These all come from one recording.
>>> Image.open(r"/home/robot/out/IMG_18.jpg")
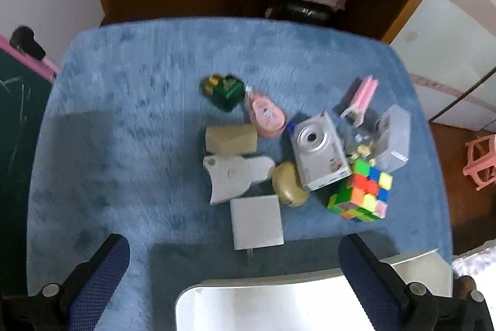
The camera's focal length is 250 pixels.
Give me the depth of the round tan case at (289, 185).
25.9 centimeters.
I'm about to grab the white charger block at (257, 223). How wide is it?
5.1 centimeters.
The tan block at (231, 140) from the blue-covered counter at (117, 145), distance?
13.4 centimeters.
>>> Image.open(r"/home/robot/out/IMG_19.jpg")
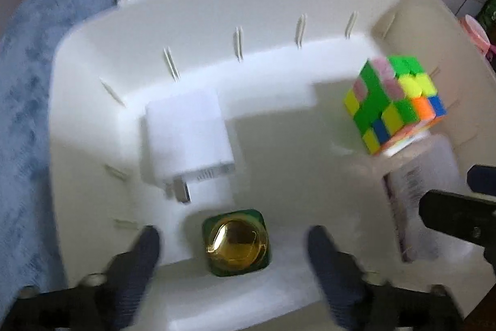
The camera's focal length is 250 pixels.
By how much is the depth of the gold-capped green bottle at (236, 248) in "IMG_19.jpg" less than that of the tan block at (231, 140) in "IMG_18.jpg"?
13.6 centimeters.
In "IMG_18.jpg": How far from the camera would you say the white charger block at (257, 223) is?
24.8 centimeters.
